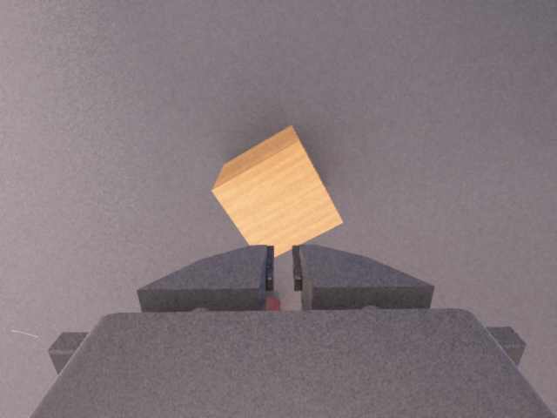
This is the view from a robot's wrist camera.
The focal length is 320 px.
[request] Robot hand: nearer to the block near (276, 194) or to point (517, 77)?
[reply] block near (276, 194)
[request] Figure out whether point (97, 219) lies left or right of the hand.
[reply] left
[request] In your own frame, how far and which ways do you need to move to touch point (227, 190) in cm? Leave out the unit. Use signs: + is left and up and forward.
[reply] (2.6, 0.8, 4.2)
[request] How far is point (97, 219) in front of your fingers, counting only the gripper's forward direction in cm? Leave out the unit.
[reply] 8.6
